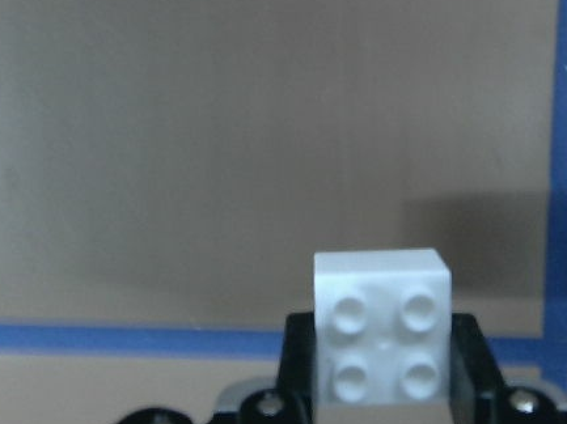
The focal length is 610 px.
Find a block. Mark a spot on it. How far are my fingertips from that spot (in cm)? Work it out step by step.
Where the fingertips would meet: at (386, 346), depth ~ 16.0 cm
Block: at (381, 300), depth ~ 15.1 cm
Forward = object depth - fingertip depth = 15.1 - 16.0 = -0.9 cm
Right of the fingertips ~ -0.2 cm
Down from the fingertips ~ -1.5 cm
Distance = sqrt(forward**2 + right**2 + down**2) = sqrt((-0.9)**2 + (-0.2)**2 + (-1.5)**2) = 1.8 cm
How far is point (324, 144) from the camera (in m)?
0.20
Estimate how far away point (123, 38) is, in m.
0.20
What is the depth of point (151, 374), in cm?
21.0
